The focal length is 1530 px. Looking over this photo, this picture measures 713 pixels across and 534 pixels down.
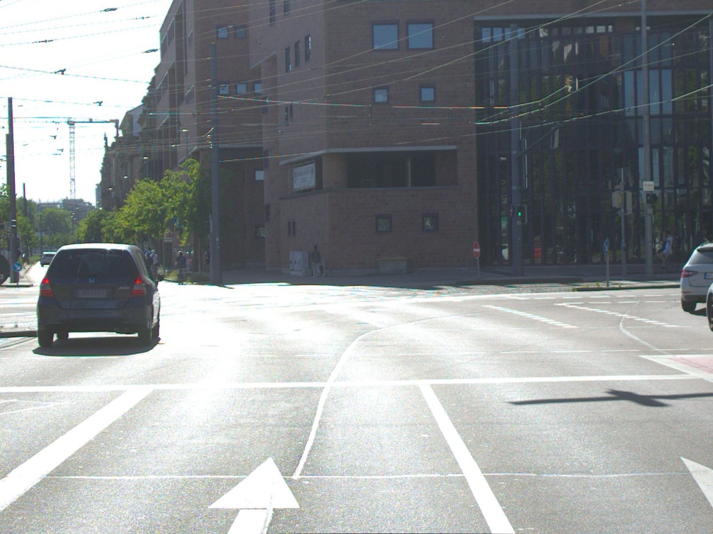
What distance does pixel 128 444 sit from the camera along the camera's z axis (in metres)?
11.4

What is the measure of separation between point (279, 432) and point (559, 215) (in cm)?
6638

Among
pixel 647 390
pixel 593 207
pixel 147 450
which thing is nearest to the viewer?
pixel 147 450

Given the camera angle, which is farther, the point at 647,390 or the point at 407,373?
the point at 407,373

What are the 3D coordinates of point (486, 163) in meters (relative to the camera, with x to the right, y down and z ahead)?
(6.70, -5.31, 78.56)

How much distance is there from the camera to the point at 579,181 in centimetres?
7673

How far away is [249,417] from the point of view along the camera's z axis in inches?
518

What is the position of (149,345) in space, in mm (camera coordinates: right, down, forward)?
(-3012, 1135, 22305)

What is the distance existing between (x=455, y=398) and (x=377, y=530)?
654 cm

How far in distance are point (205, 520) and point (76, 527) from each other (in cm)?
70

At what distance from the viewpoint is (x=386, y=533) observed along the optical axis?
317 inches

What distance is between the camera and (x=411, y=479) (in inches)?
384

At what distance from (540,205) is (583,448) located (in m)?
60.1

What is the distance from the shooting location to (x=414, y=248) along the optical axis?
3102 inches

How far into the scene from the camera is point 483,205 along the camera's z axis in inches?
3093

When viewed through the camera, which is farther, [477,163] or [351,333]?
[477,163]

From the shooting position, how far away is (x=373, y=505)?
346 inches

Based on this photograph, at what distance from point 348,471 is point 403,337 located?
562 inches

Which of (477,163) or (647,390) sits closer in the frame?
(647,390)

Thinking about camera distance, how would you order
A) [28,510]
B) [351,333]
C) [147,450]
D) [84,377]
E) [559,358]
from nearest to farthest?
[28,510] → [147,450] → [84,377] → [559,358] → [351,333]

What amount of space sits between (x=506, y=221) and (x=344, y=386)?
63.5m

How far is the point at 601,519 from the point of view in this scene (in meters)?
8.39

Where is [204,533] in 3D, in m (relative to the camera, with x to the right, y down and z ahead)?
(-0.80, 1.39, 8.04)
